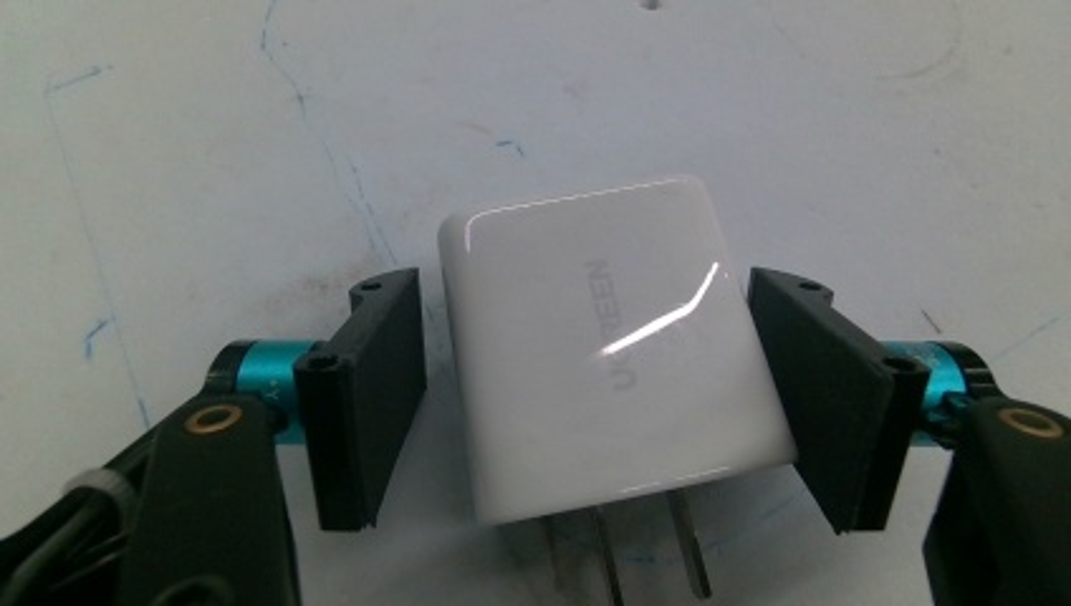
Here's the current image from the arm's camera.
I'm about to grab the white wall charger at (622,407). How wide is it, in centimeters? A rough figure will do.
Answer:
about 4 cm
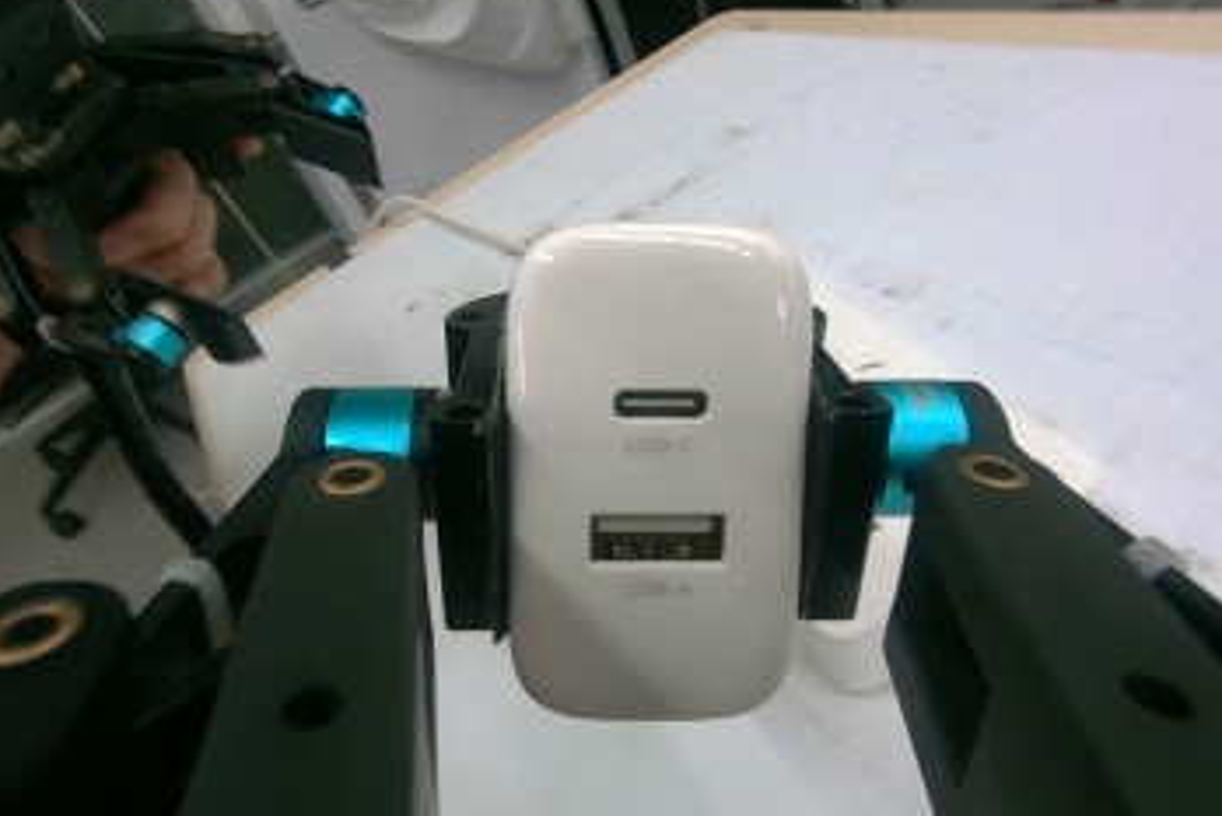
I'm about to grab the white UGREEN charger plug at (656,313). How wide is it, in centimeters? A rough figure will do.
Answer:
about 3 cm
